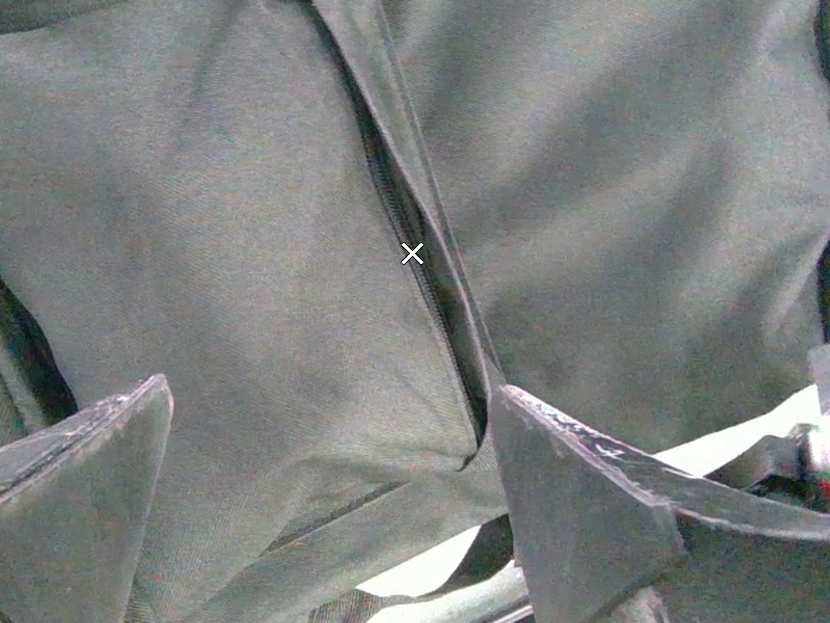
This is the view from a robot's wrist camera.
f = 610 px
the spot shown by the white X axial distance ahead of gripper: 8.1 cm.
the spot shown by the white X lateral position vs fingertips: Right 3.1 cm.
